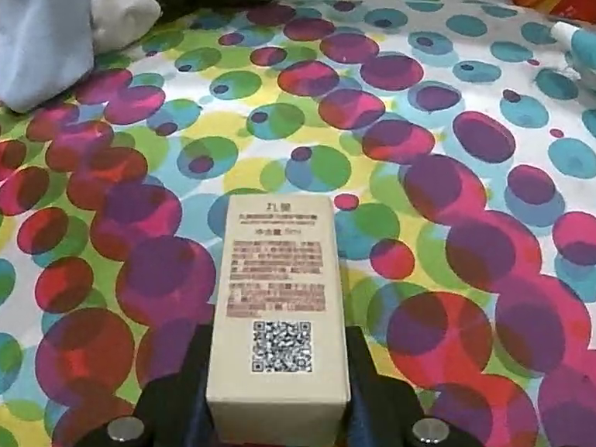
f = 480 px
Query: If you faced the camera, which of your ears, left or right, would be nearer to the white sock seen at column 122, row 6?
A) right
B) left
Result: A
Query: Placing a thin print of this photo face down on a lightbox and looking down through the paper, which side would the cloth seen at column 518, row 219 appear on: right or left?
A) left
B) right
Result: A
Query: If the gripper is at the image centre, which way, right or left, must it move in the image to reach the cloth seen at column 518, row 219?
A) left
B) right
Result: B
